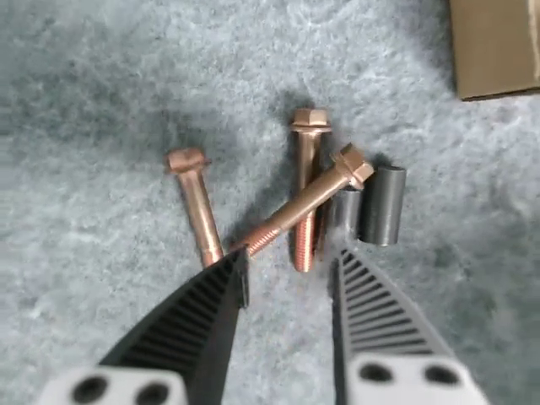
- What's the depth of the point at 8,168 in this frame?
Options: 82 millimeters | 169 millimeters | 346 millimeters | 40 millimeters
- 169 millimeters
- what is distance of the point at 319,150 to the camera
Options: 355 millimeters | 164 millimeters
- 164 millimeters
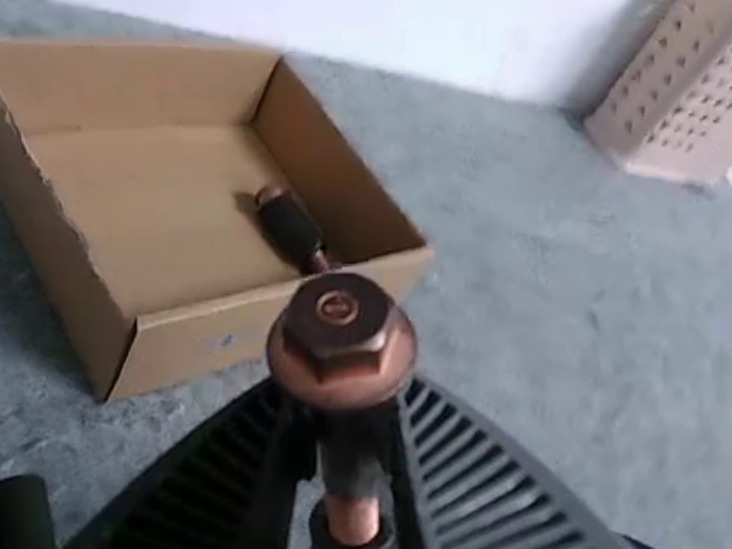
- What's the depth of the point at 362,227 in this frame?
Options: 125 millimeters | 178 millimeters | 255 millimeters | 365 millimeters
- 365 millimeters
- what is distance of the point at 54,372 to the camera
Options: 987 millimeters | 270 millimeters | 517 millimeters
- 270 millimeters
